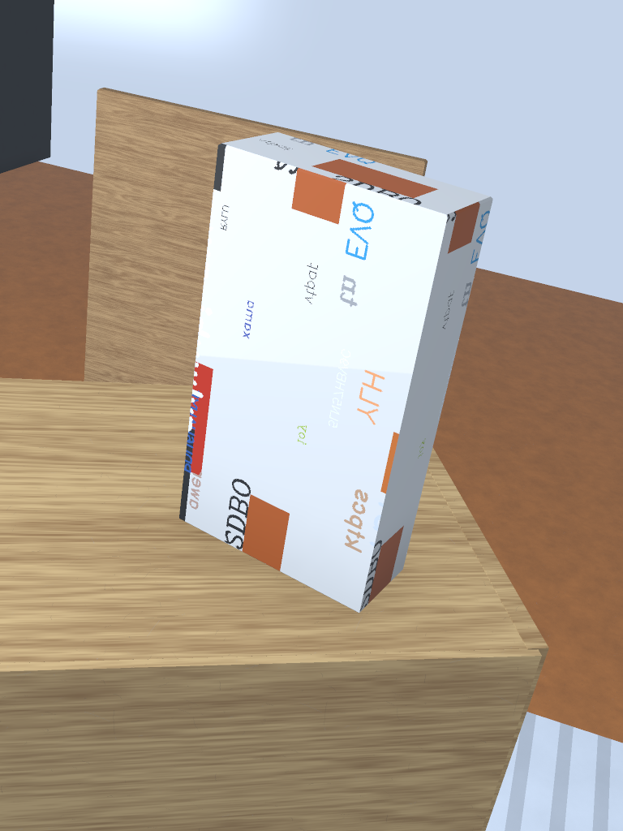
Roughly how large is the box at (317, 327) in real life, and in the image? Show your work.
Actual size ≈ 16.4 cm
Edges: (261, 561), (359, 156)
Size in pixels = √((359 − 261)² + (561 − 156)²) = 417 px
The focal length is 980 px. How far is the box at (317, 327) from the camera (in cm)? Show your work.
Distance = focal length × actual size ÷ size in pixels = 980 × 16.4 ÷ 417 = 38.5 cm
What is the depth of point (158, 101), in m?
2.38
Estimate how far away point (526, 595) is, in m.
2.61
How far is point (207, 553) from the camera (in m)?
0.40
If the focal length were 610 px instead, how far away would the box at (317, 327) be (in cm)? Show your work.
Distance = focal length × actual size ÷ size in pixels = 610 × 16.4 ÷ 417 = 24.0 cm
